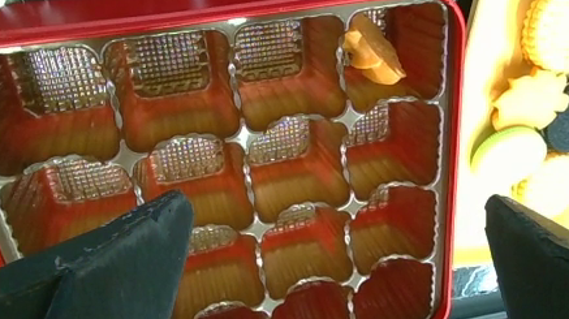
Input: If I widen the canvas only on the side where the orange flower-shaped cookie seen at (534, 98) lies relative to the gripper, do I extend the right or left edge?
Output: right
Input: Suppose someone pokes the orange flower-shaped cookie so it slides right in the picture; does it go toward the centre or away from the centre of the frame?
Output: away from the centre
